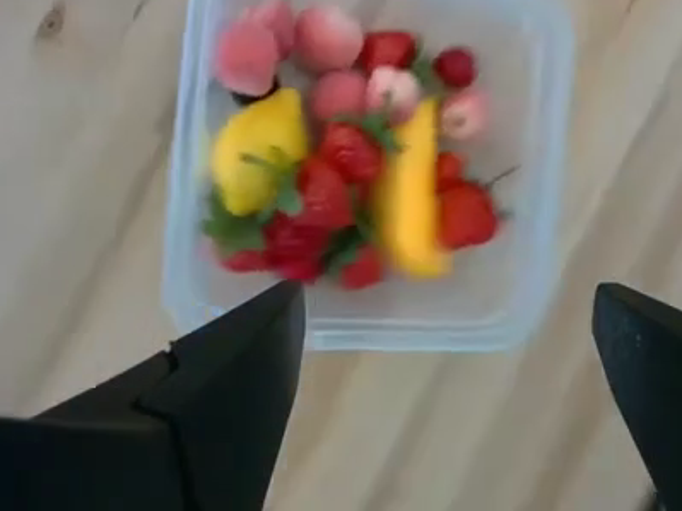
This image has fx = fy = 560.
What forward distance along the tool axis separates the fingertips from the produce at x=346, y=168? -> That'd be 0.148 meters.
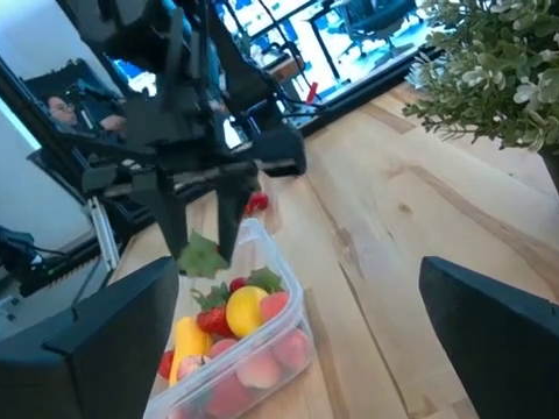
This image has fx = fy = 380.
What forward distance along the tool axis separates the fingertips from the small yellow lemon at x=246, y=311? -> That'd be 0.171 meters.
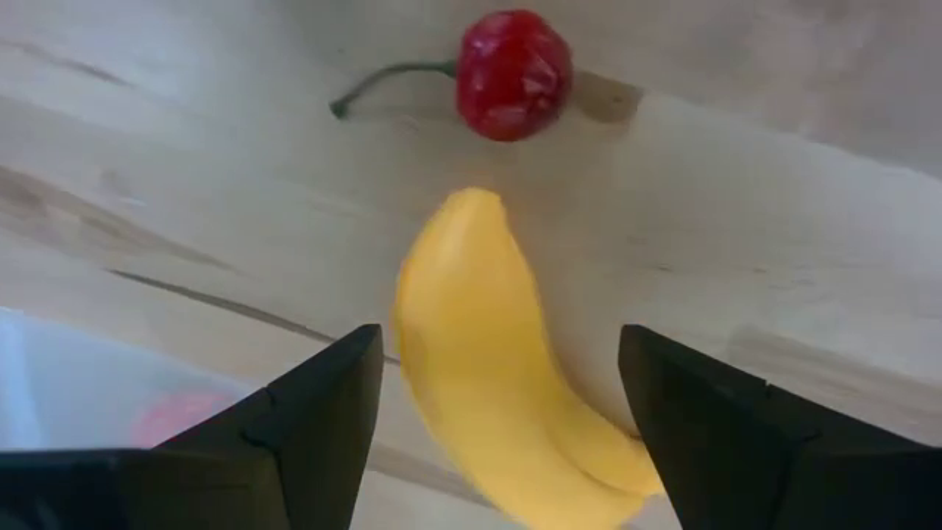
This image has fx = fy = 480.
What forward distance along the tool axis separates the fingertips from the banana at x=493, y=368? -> That'd be 0.008 meters.
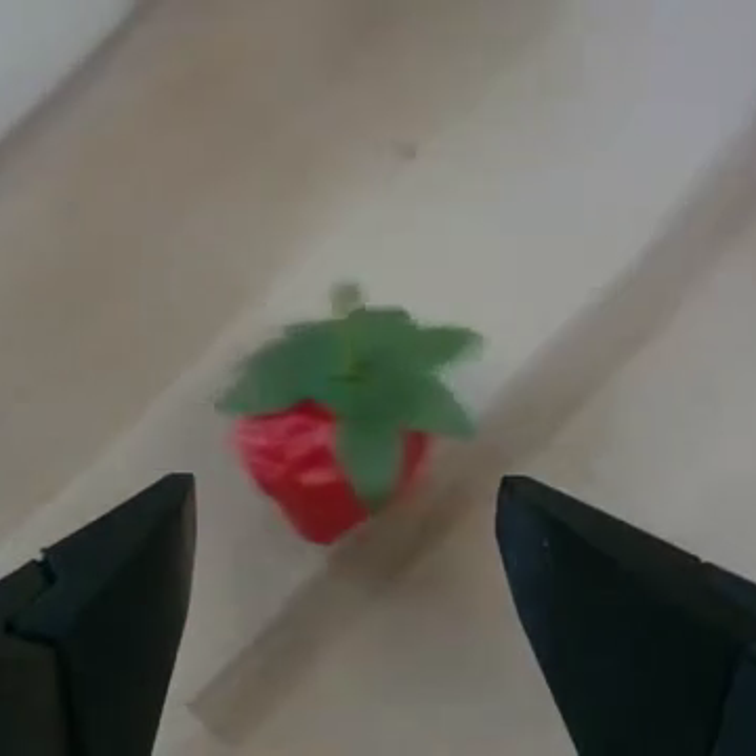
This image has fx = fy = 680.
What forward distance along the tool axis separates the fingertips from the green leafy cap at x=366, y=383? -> That'd be 0.007 meters.
